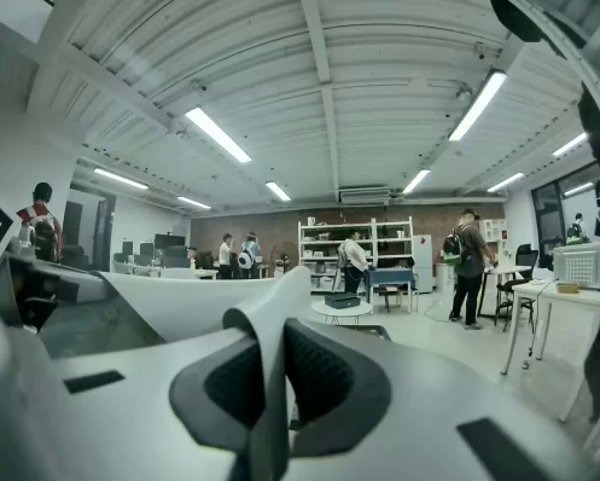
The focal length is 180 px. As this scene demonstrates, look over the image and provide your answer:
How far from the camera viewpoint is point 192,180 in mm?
3904

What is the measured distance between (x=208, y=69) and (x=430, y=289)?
236.41 inches

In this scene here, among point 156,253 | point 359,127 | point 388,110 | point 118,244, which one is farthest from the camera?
point 118,244

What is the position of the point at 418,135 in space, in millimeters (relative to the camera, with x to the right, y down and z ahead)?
(1919, -1624, 2398)

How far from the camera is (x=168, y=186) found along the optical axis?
12.794 ft

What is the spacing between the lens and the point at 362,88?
162.1 centimetres

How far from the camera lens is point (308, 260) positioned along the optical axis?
5034mm

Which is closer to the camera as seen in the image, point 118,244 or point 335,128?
point 335,128

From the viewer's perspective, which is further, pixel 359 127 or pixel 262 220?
pixel 262 220

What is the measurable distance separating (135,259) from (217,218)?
10.445 ft

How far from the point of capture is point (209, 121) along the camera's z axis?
5.140 ft

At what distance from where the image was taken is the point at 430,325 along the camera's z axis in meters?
2.353

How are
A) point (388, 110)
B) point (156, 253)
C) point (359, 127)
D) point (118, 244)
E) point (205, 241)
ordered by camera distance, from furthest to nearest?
point (205, 241) > point (118, 244) > point (156, 253) > point (359, 127) > point (388, 110)

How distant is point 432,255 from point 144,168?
7610 mm

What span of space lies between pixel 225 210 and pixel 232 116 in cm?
426.1

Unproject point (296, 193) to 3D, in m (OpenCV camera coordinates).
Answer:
(-0.095, -1.353, 5.194)

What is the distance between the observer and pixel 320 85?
4.603 ft

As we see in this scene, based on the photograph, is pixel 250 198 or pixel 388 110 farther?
pixel 250 198

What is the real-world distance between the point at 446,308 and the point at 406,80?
3.697 m

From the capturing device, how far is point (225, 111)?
1.877 meters

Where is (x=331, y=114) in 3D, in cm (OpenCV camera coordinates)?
(39.8, -149.4, 189.0)

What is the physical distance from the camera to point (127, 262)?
11.640 ft

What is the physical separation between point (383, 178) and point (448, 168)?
1.543 m
